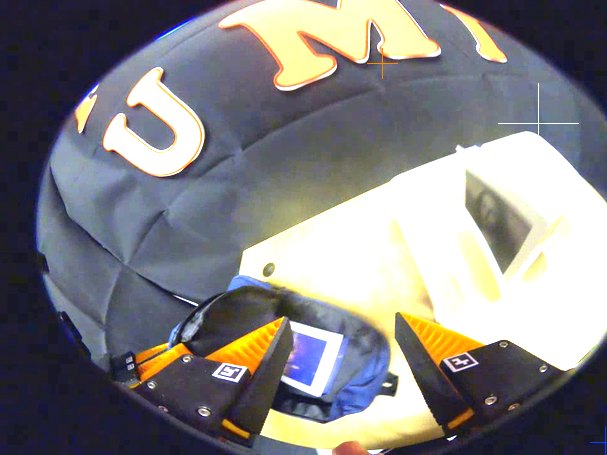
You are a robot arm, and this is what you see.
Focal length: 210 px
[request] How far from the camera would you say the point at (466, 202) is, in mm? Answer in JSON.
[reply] {"result_mm": 206}
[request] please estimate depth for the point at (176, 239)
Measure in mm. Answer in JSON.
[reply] {"result_mm": 572}
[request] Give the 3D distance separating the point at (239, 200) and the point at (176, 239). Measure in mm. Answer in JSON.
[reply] {"result_mm": 286}
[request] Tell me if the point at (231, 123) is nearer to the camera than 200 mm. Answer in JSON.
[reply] {"result": false}
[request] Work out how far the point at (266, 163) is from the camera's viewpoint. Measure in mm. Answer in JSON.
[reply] {"result_mm": 439}
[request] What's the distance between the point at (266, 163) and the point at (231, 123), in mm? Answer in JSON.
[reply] {"result_mm": 139}
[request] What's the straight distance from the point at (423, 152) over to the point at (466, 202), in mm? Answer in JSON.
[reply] {"result_mm": 282}
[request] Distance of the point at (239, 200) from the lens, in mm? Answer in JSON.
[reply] {"result_mm": 527}
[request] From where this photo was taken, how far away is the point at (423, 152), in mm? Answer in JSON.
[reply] {"result_mm": 411}
